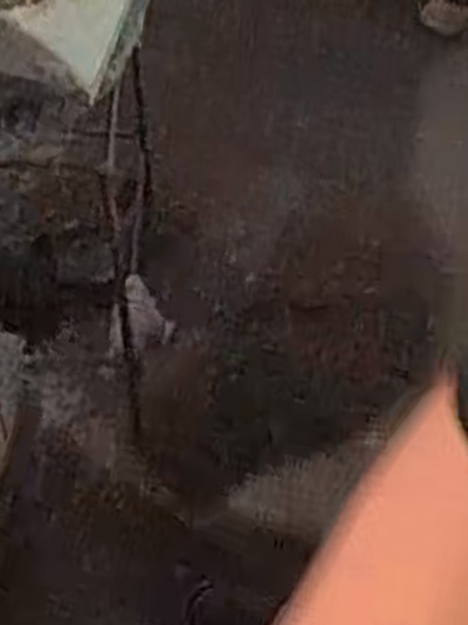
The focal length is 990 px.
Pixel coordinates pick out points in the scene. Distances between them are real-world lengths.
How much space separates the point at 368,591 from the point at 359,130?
3.921 feet

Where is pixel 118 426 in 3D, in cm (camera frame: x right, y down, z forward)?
(-17.2, 16.9, 146.0)

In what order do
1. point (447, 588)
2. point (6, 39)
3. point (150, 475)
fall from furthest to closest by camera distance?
1. point (150, 475)
2. point (6, 39)
3. point (447, 588)

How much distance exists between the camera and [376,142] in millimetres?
1485

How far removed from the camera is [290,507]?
1440 mm

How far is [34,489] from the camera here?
4.667 feet

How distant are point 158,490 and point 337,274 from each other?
49.1 cm

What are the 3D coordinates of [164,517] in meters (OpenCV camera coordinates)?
(-0.103, 0.301, 1.452)

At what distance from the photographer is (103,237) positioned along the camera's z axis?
5.025ft

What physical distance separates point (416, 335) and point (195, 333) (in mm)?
385

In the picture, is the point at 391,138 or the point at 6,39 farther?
the point at 391,138

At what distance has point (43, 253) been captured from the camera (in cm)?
153.9

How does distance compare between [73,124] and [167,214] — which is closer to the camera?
[73,124]

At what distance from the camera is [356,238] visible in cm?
162.8

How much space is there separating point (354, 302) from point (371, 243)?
0.121 metres

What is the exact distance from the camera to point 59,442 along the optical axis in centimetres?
142.9

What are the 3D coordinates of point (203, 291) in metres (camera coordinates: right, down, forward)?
(-0.051, -0.035, 1.620)

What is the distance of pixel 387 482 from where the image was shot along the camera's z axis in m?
0.333

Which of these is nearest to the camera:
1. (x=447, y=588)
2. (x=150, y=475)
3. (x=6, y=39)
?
(x=447, y=588)

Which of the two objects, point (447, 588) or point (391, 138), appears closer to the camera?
point (447, 588)

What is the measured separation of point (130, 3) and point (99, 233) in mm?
659

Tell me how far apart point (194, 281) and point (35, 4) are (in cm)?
80.8

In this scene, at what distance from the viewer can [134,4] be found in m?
0.912
